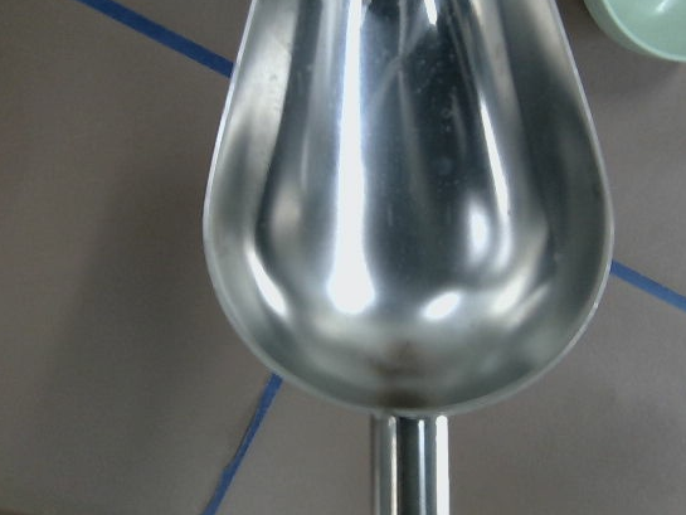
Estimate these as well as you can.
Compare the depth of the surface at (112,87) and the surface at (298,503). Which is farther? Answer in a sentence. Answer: The surface at (298,503), it's more distant.
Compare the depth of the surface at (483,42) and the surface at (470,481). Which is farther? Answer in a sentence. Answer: The surface at (470,481), it's more distant.
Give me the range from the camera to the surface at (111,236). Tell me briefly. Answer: About 14.9in from the camera.
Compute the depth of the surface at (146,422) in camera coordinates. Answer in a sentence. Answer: It's 16.1in away.
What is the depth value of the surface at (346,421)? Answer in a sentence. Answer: I'd say 16.7in.
